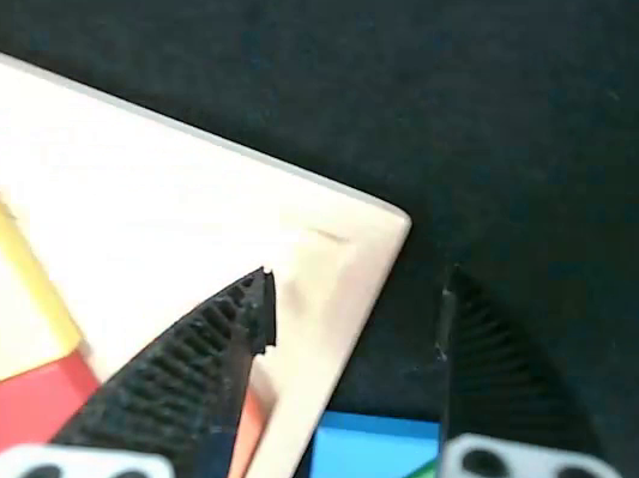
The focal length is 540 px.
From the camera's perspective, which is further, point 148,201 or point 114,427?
point 148,201

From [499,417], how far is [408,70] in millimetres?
73

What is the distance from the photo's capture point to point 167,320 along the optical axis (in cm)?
13.8

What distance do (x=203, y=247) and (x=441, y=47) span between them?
7.1 cm

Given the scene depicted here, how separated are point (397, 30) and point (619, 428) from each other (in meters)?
0.120

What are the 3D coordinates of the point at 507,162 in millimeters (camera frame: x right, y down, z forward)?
(43, -18, 125)

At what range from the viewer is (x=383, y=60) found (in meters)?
0.118

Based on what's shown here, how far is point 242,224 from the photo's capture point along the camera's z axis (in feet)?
0.425

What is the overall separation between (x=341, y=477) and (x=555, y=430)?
0.237 feet

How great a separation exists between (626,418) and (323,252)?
0.094 metres

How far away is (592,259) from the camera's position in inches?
5.26

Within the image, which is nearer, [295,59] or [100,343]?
[295,59]

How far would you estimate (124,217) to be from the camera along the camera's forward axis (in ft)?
0.423

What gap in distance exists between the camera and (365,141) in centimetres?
12.4

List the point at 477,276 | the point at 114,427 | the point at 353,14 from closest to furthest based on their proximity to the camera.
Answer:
the point at 114,427, the point at 353,14, the point at 477,276

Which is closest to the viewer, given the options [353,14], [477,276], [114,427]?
[114,427]

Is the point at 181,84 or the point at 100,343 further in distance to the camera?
the point at 100,343

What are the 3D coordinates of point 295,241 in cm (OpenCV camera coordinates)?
(-0.6, 0.1, 13.1)

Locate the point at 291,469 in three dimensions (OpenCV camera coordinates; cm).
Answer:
(-0.7, 6.1, 14.9)

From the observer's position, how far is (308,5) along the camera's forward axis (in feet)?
0.373

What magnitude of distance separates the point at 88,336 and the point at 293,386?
54 millimetres

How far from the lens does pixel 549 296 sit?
137 millimetres

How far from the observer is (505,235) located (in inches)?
5.17
